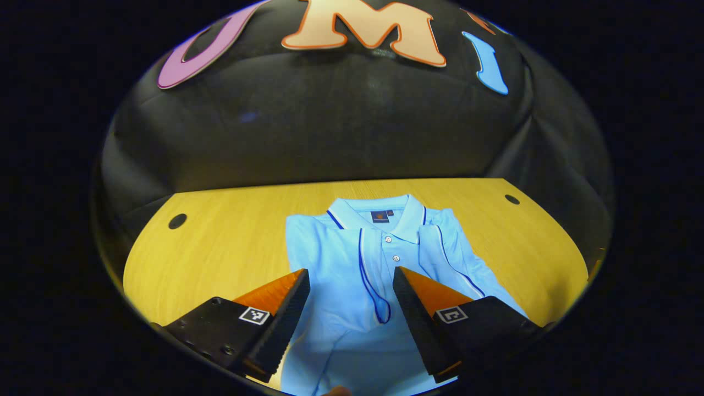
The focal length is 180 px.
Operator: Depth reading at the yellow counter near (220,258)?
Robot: about 0.18 m
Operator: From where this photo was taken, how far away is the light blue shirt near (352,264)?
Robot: about 0.18 m
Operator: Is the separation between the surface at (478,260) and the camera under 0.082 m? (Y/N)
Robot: N
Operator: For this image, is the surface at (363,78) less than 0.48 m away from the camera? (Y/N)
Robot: Y
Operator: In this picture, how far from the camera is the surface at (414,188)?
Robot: about 0.36 m
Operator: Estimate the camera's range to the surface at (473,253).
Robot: about 0.18 m
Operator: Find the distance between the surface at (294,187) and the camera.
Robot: about 0.35 m
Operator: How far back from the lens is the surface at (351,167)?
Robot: about 0.35 m
